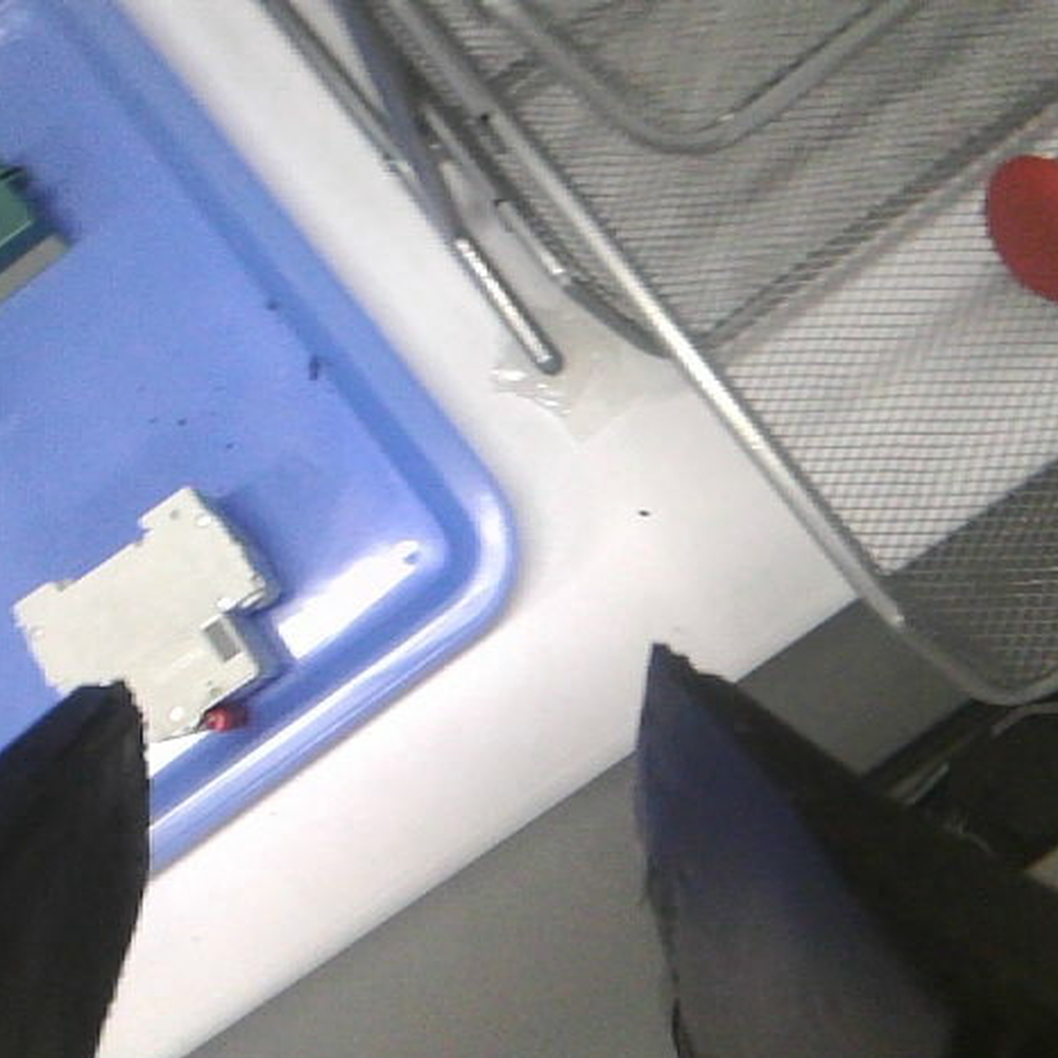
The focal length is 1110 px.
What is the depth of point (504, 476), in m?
0.39
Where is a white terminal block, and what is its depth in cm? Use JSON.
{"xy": [150, 621], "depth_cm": 36.3}
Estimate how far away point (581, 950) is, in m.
1.05
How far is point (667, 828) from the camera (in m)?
0.11
